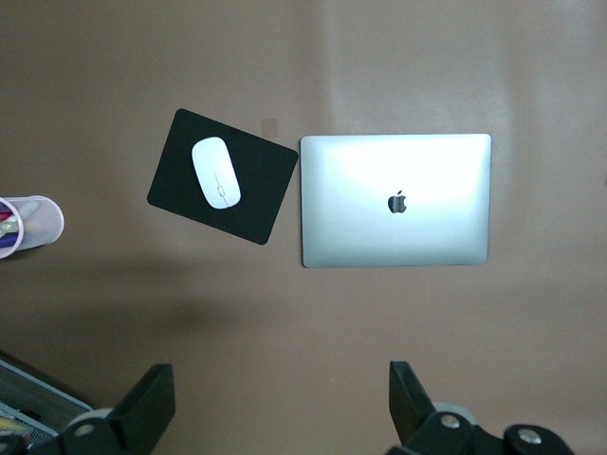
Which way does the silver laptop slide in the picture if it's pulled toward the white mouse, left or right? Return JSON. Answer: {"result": "left"}
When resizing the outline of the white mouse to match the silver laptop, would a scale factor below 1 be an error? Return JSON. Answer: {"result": "yes"}
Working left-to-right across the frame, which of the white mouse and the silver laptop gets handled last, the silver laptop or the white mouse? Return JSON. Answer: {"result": "the silver laptop"}
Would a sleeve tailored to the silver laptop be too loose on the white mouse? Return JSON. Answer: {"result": "yes"}
